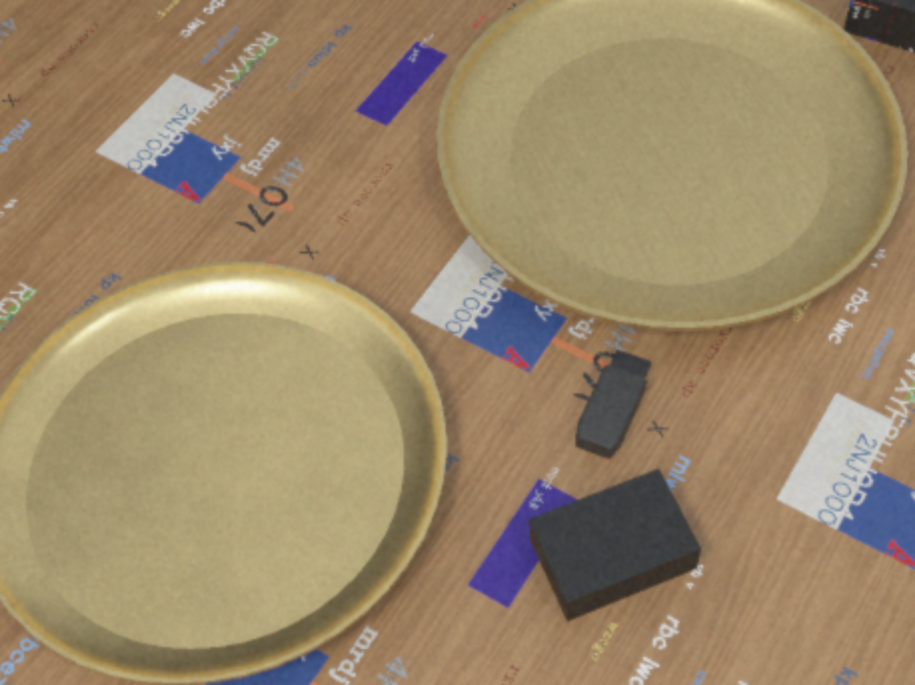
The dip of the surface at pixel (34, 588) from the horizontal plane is 23°.
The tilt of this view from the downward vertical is 33°.
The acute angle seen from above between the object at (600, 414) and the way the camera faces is 30°.
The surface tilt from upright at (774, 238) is 90°.
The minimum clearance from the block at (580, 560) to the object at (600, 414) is 0.017 m.
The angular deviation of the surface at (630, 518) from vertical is 90°.
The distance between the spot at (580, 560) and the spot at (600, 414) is 0.061 m.
